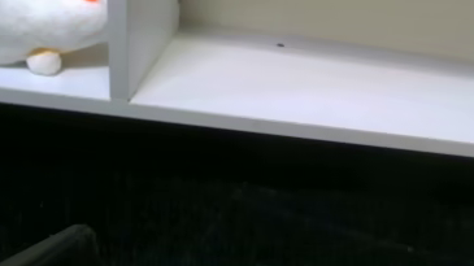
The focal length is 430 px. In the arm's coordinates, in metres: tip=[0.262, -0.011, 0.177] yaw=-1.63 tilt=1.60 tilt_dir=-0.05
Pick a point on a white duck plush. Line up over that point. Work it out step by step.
White duck plush: pixel (22, 20)
Where the gripper would land: below the picture
Gap right in the picture ≈ -0.196 m
Gap up in the picture ≈ 0.210 m
Picture right, in the arm's axes = (cos(yaw), sin(yaw)) = (cos(-1.63), sin(-1.63)) = (-0.059, -0.998)
Picture up, in the arm's axes = (-sin(yaw), cos(yaw)) = (0.998, -0.059)
Move = gap right * picture right + gap up * picture up = -0.196 * (-0.059, -0.998) + 0.210 * (0.998, -0.059) = (0.221, 0.183) m
New position = tip + move = (0.262, -0.011) + (0.221, 0.183) = (0.483, 0.172) m
Distance to move = sqrt(0.221^2 + 0.183^2) = 0.287 m
Lined up before the move (within 0.02 m)? 0.287 >= 0.02, so no
